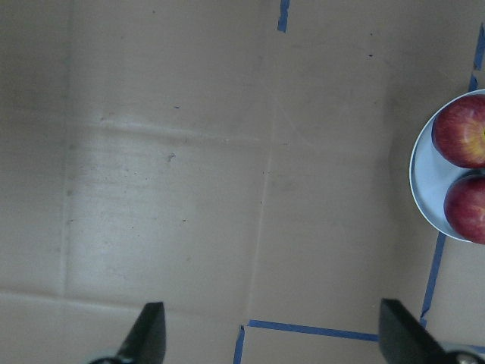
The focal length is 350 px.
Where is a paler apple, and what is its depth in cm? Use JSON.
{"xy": [458, 127], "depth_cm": 35.8}
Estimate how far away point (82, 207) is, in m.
0.447
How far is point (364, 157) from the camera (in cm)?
43.1
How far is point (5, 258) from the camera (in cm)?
45.9
